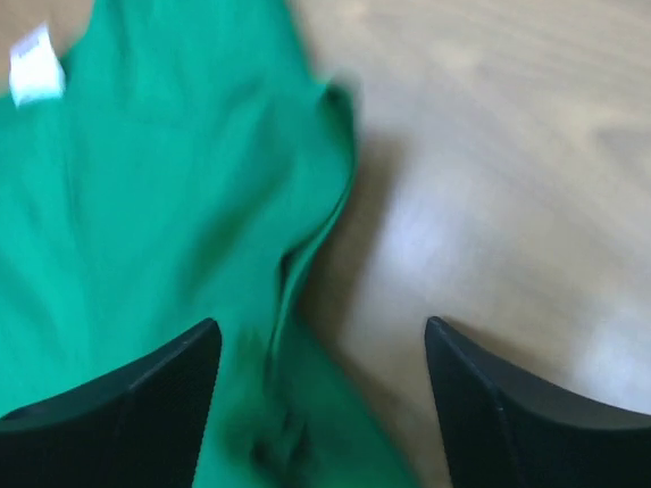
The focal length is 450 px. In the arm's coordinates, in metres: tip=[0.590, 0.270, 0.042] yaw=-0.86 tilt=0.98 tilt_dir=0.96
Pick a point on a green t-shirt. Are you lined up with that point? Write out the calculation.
Green t-shirt: pixel (149, 203)
Where the gripper would land if lowered vertically: (335, 325)
Error right in the picture: about -0.082 m
Error up in the picture: about 0.051 m
Picture right, in the arm's axes = (cos(yaw), sin(yaw)) = (cos(-0.86), sin(-0.86)) = (0.652, -0.758)
Picture up, in the arm's axes = (-sin(yaw), cos(yaw)) = (0.758, 0.652)
Move = error right * picture right + error up * picture up = -0.082 * (0.652, -0.758) + 0.051 * (0.758, 0.652) = (-0.015, 0.095) m
Goal = tip + move = (0.590, 0.270) + (-0.015, 0.095) = (0.575, 0.365) m
Length of the move = sqrt((-0.015)^2 + 0.095^2) = 0.096 m
Lined up (within 0.02 m)? 0.096 >= 0.02, so no
